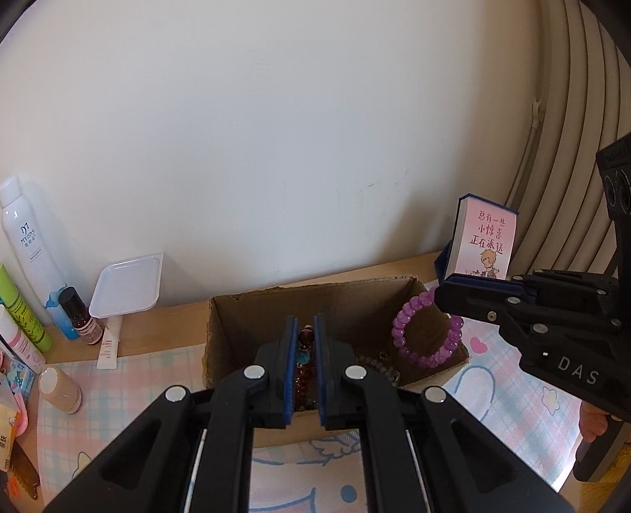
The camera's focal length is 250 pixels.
1. Is the open cardboard box at <247, 316> nearer than 11 cm to the camera or not? (Y/N)
N.
2. What's the z-distance of the white tray at <127, 285> from the camera?
The white tray at <127, 285> is at a depth of 22.9 cm.
3. the depth at the spot at pixel <284, 233>?
The range from the camera to the spot at pixel <284, 233> is 33.9 cm.
